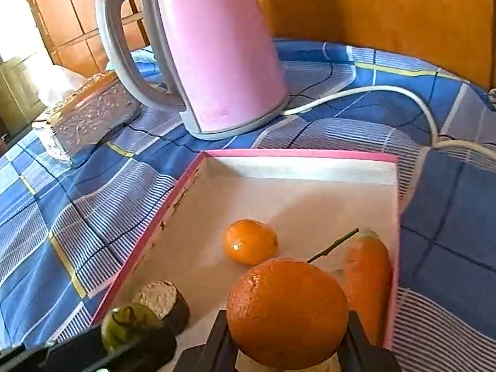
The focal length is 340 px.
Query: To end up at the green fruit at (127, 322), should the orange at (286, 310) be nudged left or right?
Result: left
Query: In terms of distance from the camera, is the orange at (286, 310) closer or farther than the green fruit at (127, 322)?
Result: closer
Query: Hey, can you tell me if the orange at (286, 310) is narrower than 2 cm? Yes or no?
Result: no
